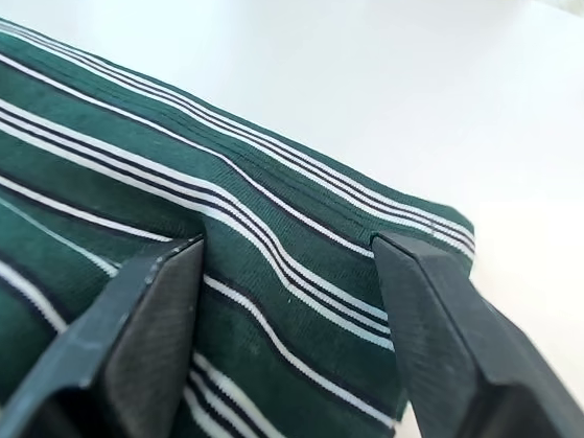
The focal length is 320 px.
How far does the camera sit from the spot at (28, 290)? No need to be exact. 69 mm.
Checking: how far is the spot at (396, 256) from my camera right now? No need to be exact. 76 mm.
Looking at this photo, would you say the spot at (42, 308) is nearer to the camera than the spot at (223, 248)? Yes.
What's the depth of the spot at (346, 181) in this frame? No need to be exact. 112 mm.
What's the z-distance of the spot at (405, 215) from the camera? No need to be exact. 109 mm.
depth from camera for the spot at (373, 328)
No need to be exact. 84 mm.
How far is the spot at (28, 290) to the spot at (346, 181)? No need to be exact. 94 mm.
